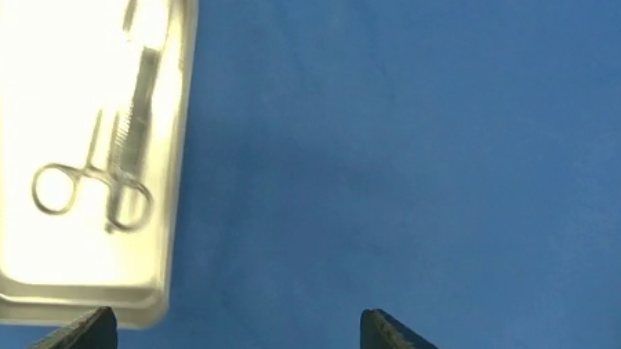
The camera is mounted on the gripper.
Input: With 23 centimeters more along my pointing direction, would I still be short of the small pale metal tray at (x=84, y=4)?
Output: No.
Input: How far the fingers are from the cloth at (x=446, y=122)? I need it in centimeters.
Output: 20 centimeters.
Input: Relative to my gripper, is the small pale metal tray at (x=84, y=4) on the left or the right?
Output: Left.
